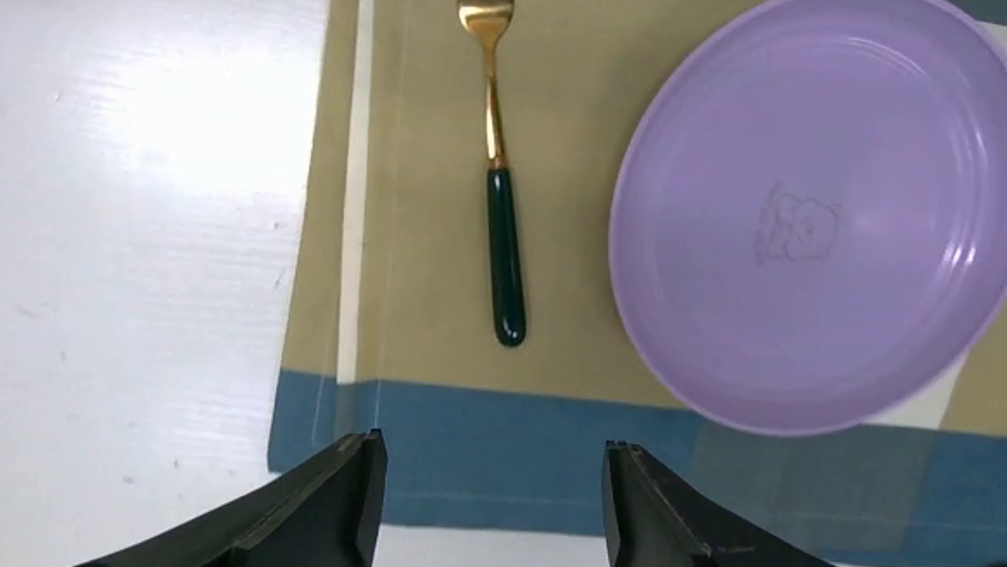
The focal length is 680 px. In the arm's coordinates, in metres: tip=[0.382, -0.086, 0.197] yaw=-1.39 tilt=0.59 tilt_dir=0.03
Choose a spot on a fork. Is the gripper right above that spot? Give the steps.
Fork: at (479, 12)
Where the gripper would land: (467, 297)
Gap right in the picture: about 0.007 m
Gap up in the picture: about 0.122 m
Picture right, in the arm's axes = (cos(yaw), sin(yaw)) = (cos(-1.39), sin(-1.39)) = (0.180, -0.984)
Picture up, in the arm's axes = (-sin(yaw), cos(yaw)) = (0.984, 0.180)
Move = gap right * picture right + gap up * picture up = 0.007 * (0.180, -0.984) + 0.122 * (0.984, 0.180) = (0.121, 0.015) m
Goal = tip + move = (0.382, -0.086) + (0.121, 0.015) = (0.503, -0.071) m
Length of the move = sqrt(0.121^2 + 0.015^2) = 0.122 m
Lined up (within 0.02 m)? 0.122 >= 0.02, so no
